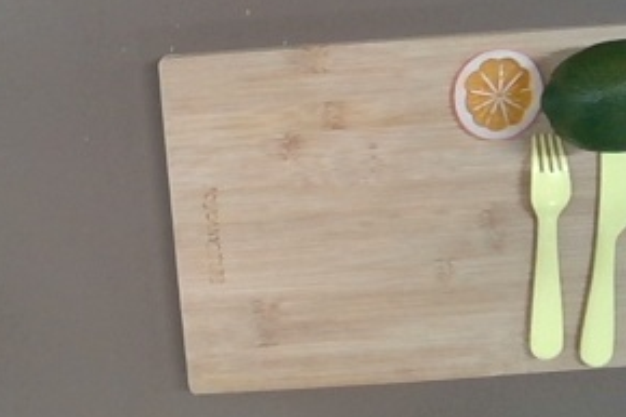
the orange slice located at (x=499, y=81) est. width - 5.3 cm
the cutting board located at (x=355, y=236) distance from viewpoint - 56.0 cm
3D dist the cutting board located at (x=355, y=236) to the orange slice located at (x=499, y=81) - 13.7 cm
